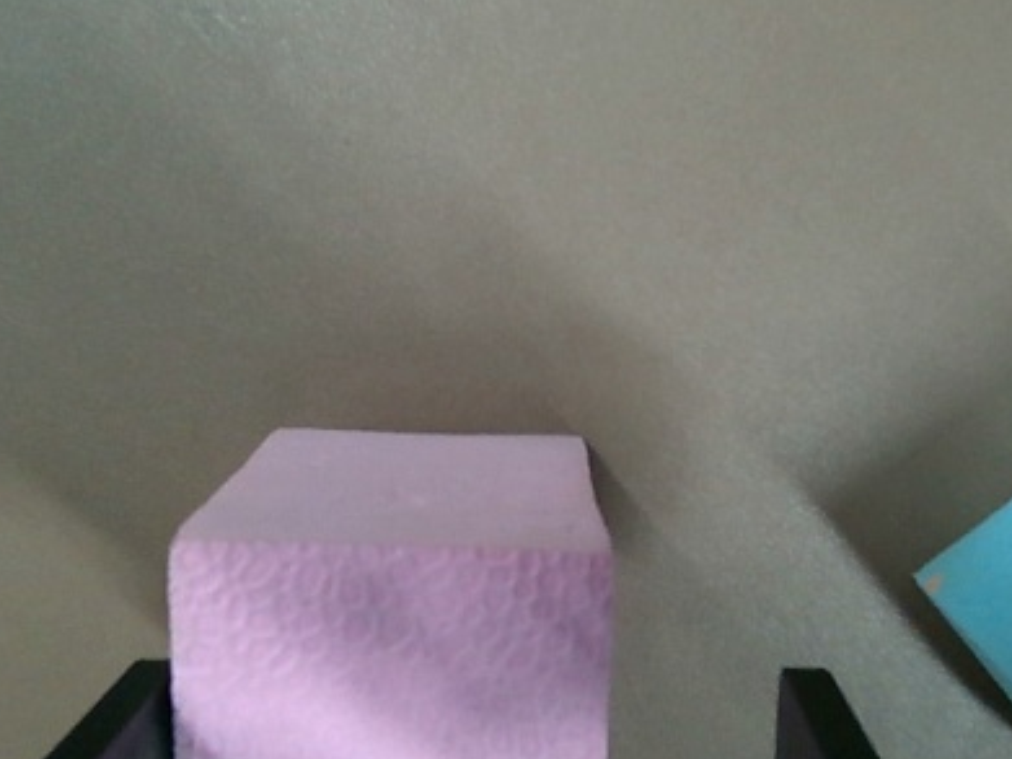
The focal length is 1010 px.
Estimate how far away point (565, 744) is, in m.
0.133
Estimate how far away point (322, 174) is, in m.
0.187
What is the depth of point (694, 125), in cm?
18.8
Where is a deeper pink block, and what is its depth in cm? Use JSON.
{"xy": [392, 599], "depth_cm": 13.0}
